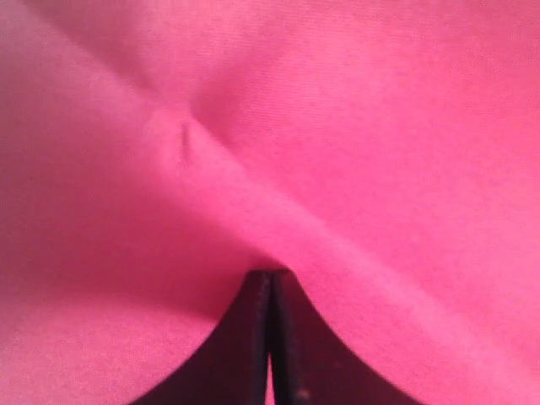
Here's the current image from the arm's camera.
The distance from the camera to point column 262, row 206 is 11.6 centimetres.
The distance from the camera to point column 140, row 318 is 12.2 centimetres.
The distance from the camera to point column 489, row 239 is 12.0 centimetres.
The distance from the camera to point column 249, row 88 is 11.0 centimetres.
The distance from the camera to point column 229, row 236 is 11.8 centimetres.
